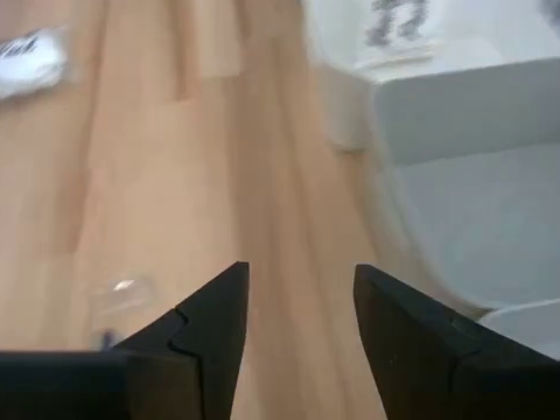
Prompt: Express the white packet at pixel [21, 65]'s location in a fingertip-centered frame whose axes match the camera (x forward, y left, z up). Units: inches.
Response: (8.7, 9.2, 5.8)

